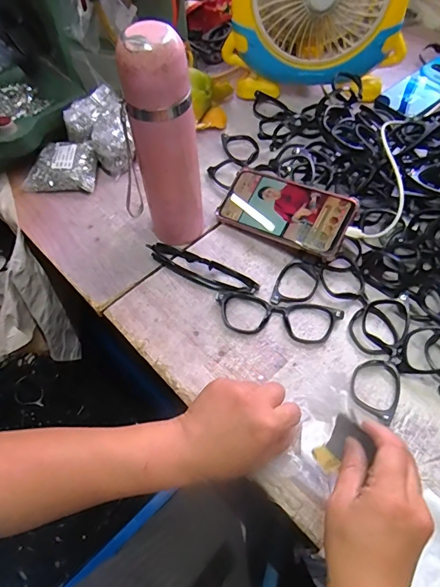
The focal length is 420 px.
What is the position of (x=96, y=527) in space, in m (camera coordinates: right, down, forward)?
(-0.208, 0.395, 0.714)

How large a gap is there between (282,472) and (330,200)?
30.7 cm

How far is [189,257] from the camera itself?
49.3 cm

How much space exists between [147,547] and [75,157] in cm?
51.7

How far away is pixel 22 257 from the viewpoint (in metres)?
0.571

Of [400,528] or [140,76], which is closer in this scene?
[400,528]

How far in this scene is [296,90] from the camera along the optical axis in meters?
0.707

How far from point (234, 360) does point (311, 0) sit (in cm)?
48.2

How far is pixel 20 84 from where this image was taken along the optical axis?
2.096ft

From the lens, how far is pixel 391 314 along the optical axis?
479mm

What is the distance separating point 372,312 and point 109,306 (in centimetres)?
29.8

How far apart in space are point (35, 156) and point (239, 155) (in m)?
0.295

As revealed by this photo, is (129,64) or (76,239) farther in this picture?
(76,239)

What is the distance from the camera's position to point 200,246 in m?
0.541

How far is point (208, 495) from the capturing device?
606 mm

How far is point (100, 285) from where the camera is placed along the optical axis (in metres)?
0.503

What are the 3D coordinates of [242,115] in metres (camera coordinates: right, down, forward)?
(0.039, -0.307, 0.728)

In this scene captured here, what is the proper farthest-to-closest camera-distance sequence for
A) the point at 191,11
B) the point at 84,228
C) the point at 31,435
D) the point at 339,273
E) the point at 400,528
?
the point at 191,11
the point at 84,228
the point at 339,273
the point at 31,435
the point at 400,528

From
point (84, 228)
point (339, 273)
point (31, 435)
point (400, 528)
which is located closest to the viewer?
point (400, 528)

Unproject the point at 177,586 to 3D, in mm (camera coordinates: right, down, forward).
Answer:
(-49, 334, 483)

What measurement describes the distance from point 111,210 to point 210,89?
251mm

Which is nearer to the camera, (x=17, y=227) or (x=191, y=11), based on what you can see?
(x=17, y=227)

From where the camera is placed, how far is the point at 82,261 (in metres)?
0.524
